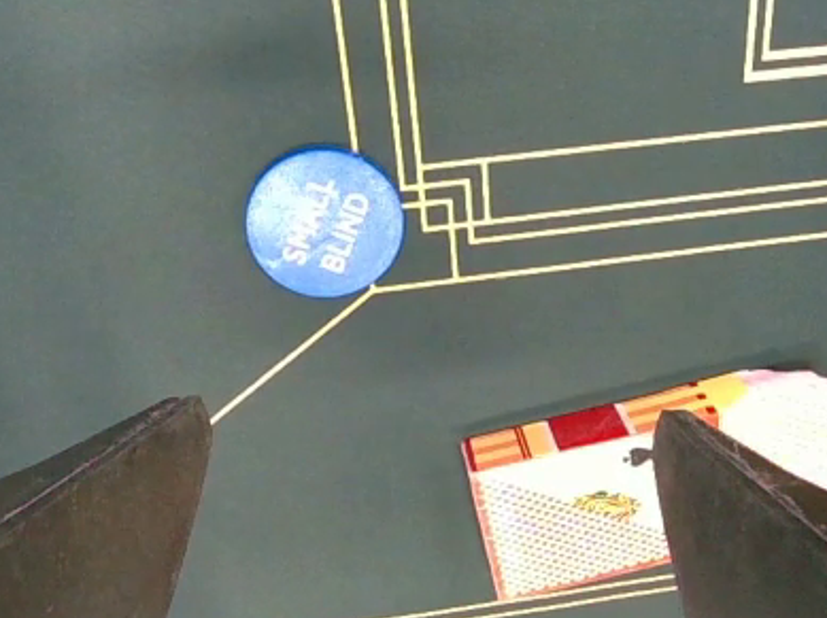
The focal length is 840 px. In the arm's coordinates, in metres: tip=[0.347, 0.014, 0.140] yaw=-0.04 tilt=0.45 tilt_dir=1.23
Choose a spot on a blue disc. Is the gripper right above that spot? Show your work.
Blue disc: at (324, 211)
Going straight down, the gripper lands at: (390, 207)
Gap right in the picture ≈ -0.021 m
Gap up in the picture ≈ 0.000 m
Picture right, in the arm's axes = (cos(yaw), sin(yaw)) = (cos(-0.04), sin(-0.04)) = (0.999, -0.040)
Picture up, in the arm's axes = (-sin(yaw), cos(yaw)) = (0.040, 0.999)
Move = gap right × picture right + gap up × picture up = -0.021 × (0.999, -0.040) + 0.000 × (0.040, 0.999) = (-0.021, 0.001) m
Target = tip + move = (0.347, 0.014) + (-0.021, 0.001) = (0.326, 0.015) m
Length of the move = √((-0.021)² + 0.001²) = 0.021 m
Lined up (within 0.02 m)? 0.021 ≥ 0.02, so no
